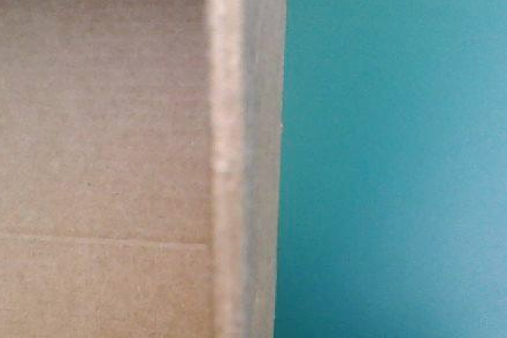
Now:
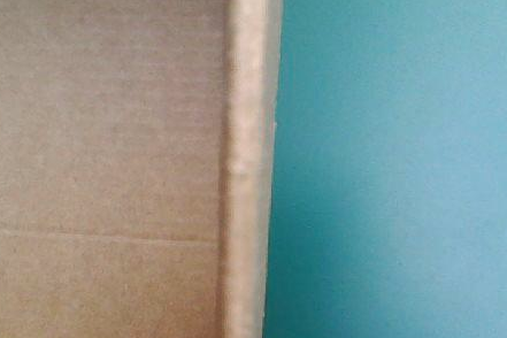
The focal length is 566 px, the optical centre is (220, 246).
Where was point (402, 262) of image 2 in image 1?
[425, 317]
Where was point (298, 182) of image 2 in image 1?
[341, 256]
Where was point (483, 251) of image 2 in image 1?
[489, 307]
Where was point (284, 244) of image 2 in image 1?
[330, 304]
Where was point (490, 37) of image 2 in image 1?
[487, 144]
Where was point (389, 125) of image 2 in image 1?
[411, 211]
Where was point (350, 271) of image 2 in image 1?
[383, 325]
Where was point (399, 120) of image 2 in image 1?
[419, 207]
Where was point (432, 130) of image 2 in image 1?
[445, 214]
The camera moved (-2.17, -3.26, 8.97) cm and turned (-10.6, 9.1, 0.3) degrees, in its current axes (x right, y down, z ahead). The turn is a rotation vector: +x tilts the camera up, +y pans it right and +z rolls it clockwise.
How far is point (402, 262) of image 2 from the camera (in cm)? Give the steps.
In image 1: (425, 317)
Lens distortion: small
With the camera's turn undone = (425, 317) rotated by (10.6, -9.1, -0.3) degrees = (327, 210)
Disparity in x = 327 − 402 = -75 px
Pixels from centre = 327 − 220 = 107 px
Depth = (focal length × move right − pixels from centre × move ahead) / disparity = (566 × (-2.17) − 107 × 8.97) / (-75) = (-1228.22 − 959.79) / (-75) = -2188.01 / (-75) = 29.2 cm
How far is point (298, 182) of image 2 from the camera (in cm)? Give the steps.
In image 1: (341, 256)
Lens distortion: small
With the camera's turn undone = (341, 256) rotated by (10.6, -9.1, -0.3) degrees = (250, 151)
Disparity in x = 250 − 298 = -48 px
Pixels from centre = 250 − 220 = 30 px
Depth = (focal length × move right − pixels from centre × move ahead) / disparity = (566 × (-2.17) − 30 × 8.97) / (-48) = (-1228.22 − 269.1) / (-48) = -1497.32 / (-48) = 31.2 cm
